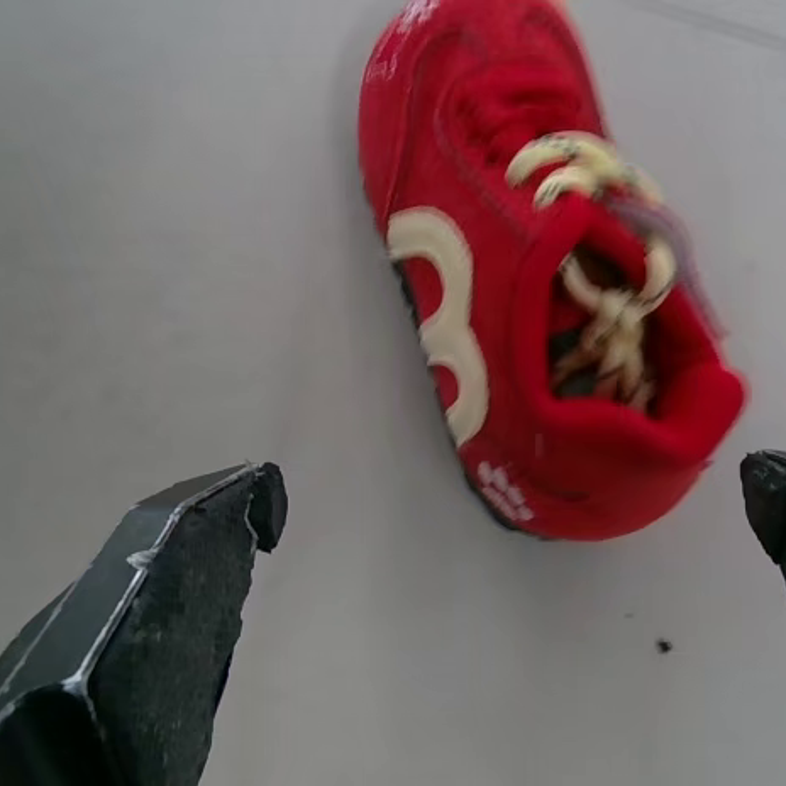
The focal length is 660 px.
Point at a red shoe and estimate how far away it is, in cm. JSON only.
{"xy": [539, 253], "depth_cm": 13.4}
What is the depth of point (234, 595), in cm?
9.0
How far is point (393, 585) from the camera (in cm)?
17.0
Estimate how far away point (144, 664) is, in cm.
6.5
